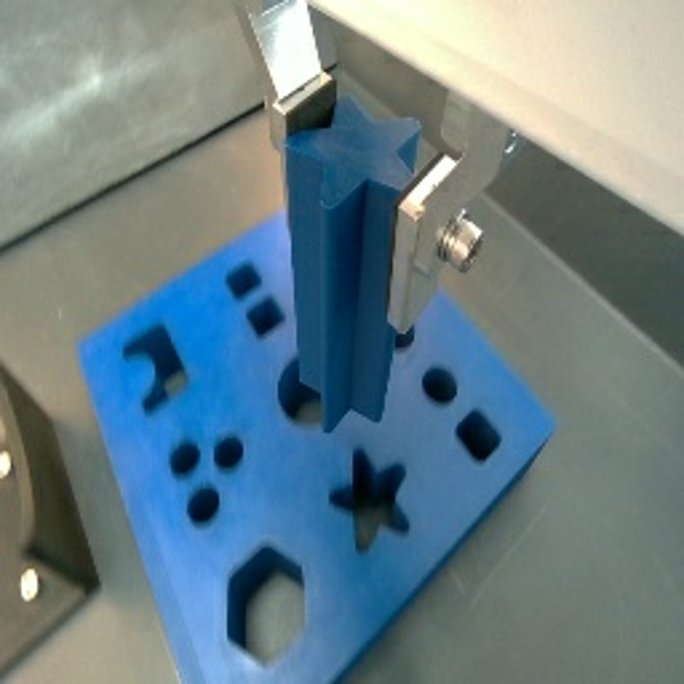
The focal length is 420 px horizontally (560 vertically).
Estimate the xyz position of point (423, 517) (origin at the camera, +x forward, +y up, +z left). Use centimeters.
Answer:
(22.9, -7.2, -4.9)

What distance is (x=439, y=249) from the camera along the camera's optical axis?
0.382 ft

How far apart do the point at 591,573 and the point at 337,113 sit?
0.852 ft

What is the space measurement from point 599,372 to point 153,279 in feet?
1.248

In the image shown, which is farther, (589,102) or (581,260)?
(581,260)

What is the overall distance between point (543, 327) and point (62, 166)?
0.468 meters

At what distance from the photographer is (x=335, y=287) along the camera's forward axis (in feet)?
0.435

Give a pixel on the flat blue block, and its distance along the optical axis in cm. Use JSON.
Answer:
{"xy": [442, 484], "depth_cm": 23.6}

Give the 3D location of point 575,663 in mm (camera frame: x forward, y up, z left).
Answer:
(237, -139, -139)

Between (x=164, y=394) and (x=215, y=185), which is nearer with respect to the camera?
(x=164, y=394)

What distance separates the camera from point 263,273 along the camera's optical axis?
31.1cm

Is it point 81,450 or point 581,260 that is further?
point 581,260

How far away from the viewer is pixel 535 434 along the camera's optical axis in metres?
0.248

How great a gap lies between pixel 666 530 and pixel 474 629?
0.458 feet

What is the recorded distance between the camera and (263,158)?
1.482 ft

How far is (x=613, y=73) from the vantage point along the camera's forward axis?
0.215ft

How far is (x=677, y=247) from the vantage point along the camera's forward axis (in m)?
0.301

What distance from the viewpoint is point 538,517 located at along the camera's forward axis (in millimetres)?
275
